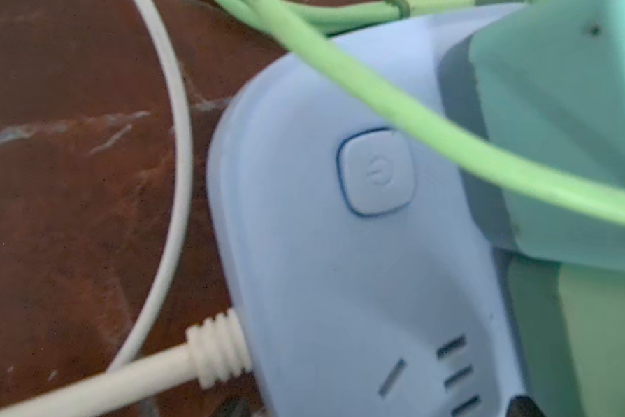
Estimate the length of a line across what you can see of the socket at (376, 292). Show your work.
Physical span ≈ 5.2 cm
Edges: (244, 333), (494, 256)
Apparent span = √((494 - 244)² + (333 - 256)²) = 262 px
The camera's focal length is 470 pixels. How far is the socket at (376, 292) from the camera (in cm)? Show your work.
Distance = focal length × physical span / apparent span = 470 × 5.2 / 262 = 9.3 cm
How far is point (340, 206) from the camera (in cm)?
8.9
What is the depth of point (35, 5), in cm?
9.5
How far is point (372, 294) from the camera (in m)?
0.091
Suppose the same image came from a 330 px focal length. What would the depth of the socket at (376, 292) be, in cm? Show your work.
Distance = focal length × physical span / apparent span = 330 × 5.2 / 262 = 6.5 cm
